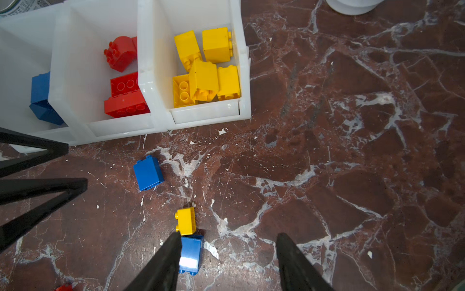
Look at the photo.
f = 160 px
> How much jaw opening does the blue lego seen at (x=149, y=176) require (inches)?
1.4
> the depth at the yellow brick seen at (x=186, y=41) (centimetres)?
24.9
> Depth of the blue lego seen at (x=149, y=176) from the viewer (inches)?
9.5
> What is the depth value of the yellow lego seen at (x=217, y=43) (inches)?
9.6
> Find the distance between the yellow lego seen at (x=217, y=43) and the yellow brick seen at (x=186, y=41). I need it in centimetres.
4.7
